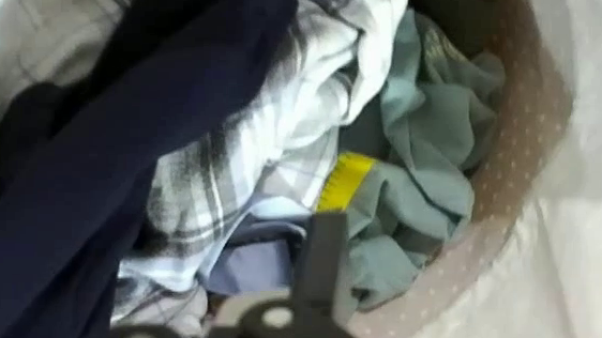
Can you tell how far the spot at (359,231) is from the camera? Round it.
=> Roughly 19 inches
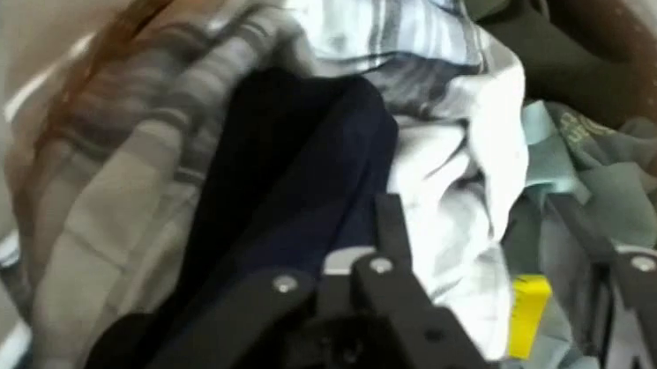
Can you tell how far the spot at (562,339) is from the camera? Round it.
=> Roughly 13 inches
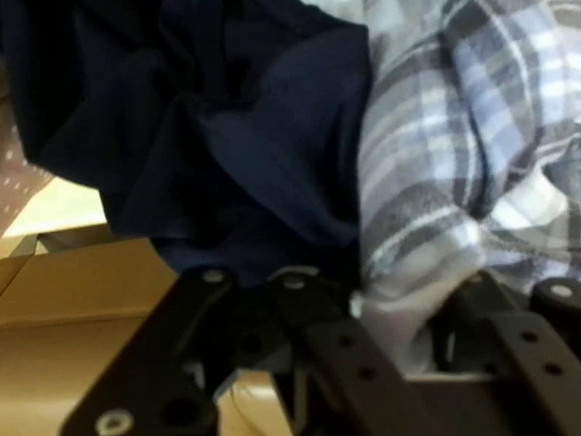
Can you tell how far the dark blue cloth at (259,129) is from the camera? Round it.
=> Roughly 7 inches
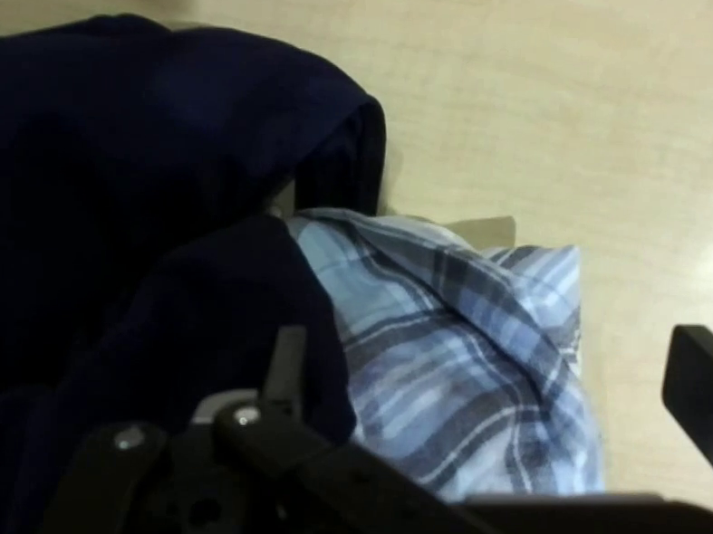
Can you tell how far the blue-and-white plaid cloth at (453,359) is from the camera? Round it.
=> Roughly 9 inches
